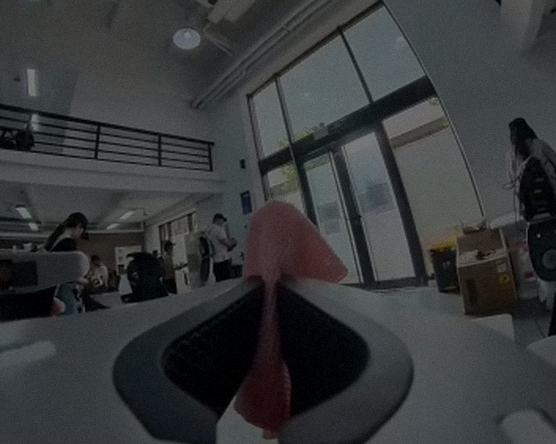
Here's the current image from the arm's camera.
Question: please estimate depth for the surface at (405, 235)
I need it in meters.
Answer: 3.04

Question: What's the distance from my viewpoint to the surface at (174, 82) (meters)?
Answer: 4.69

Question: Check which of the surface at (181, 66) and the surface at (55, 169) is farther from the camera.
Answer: surface at (181, 66)

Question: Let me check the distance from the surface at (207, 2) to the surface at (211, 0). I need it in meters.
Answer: 0.08

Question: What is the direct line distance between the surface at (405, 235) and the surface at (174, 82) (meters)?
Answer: 5.65

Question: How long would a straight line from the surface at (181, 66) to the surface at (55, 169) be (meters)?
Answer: 3.84

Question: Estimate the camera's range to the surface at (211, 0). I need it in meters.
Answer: 2.43

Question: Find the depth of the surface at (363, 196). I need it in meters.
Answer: 3.41

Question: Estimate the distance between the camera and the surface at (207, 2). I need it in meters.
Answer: 2.45

